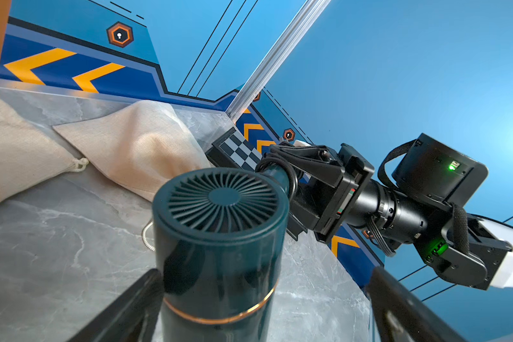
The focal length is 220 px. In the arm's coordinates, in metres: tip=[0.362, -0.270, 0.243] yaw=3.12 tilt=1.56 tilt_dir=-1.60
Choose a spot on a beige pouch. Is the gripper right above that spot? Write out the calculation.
Beige pouch: pixel (138, 143)
Going straight down, the gripper lands at: (267, 279)
Gap right in the picture ≈ -0.117 m
Gap up in the picture ≈ 0.232 m
Picture right, in the arm's axes = (cos(yaw), sin(yaw)) = (cos(3.12), sin(3.12)) = (-1.000, 0.022)
Picture up, in the arm's axes = (-sin(yaw), cos(yaw)) = (-0.022, -1.000)
Move = gap right × picture right + gap up × picture up = -0.117 × (-1.000, 0.022) + 0.232 × (-0.022, -1.000) = (0.112, -0.235) m
Target = tip + move = (0.362, -0.270) + (0.112, -0.235) = (0.474, -0.505) m
Length of the move = √(0.112² + (-0.235)²) = 0.260 m
Lined up (within 0.02 m)? 0.260 ≥ 0.02, so no
